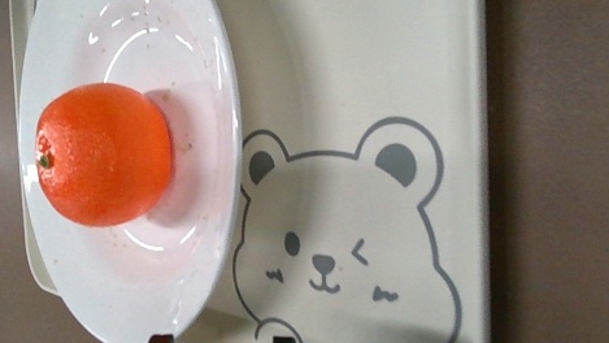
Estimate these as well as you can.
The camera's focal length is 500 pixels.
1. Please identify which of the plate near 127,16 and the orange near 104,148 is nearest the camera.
the orange
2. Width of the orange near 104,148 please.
6.6 centimeters
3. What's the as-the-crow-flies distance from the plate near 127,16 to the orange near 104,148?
9.5 centimeters
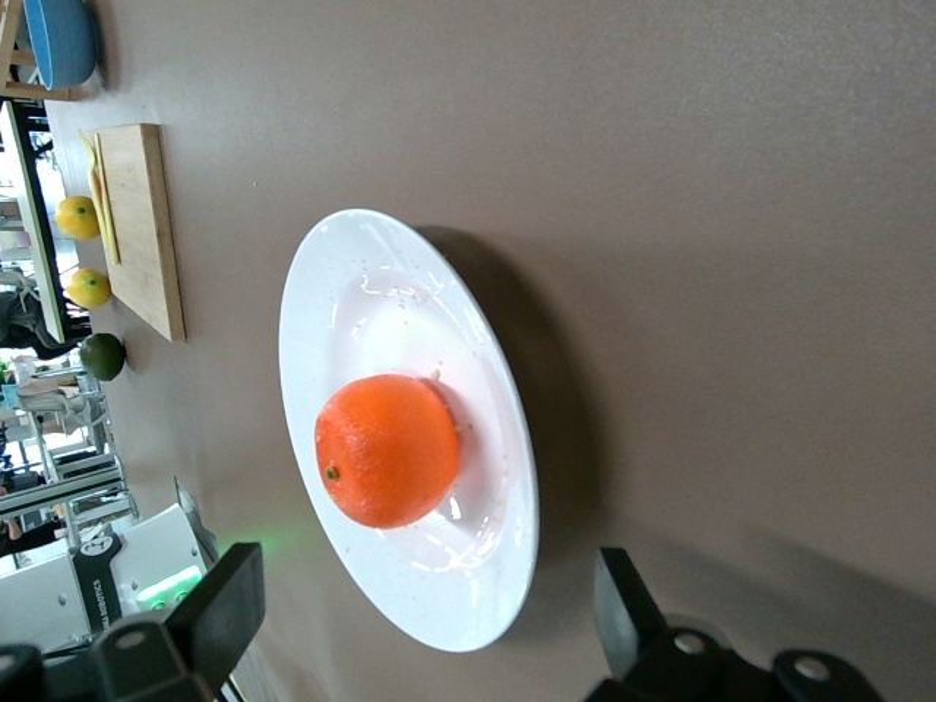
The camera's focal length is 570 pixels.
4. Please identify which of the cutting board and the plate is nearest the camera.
the plate
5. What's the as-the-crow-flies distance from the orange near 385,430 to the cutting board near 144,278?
59.9 centimeters
